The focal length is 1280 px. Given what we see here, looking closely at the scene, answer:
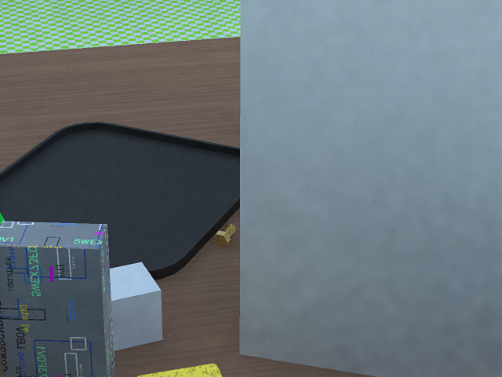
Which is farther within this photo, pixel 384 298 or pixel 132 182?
pixel 132 182

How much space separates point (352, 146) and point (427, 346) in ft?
0.647

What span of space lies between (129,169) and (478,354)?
0.547 metres

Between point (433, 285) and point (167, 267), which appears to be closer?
point (433, 285)

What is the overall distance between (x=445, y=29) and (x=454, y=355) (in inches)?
11.70

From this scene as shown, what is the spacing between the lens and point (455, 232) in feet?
3.464

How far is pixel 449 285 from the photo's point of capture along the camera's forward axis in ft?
3.543

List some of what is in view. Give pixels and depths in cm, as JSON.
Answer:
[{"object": "tray", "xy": [128, 190], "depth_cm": 145.1}, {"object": "bolt", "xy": [224, 236], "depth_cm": 133.6}]

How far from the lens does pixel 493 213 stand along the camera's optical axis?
1.039 m

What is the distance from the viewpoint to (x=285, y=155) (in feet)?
3.498

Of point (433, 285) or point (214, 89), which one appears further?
point (214, 89)

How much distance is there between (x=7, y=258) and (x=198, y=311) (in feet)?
0.901

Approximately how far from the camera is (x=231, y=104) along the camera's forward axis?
1.676 meters

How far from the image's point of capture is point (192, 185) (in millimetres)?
1462

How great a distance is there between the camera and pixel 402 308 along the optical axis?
43.39 inches

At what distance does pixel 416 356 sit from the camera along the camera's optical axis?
3.677ft

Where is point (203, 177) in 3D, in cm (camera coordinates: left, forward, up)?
(5.5, 148.2, 1.3)

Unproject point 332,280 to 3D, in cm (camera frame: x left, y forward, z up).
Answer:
(-7.0, 110.9, -7.9)
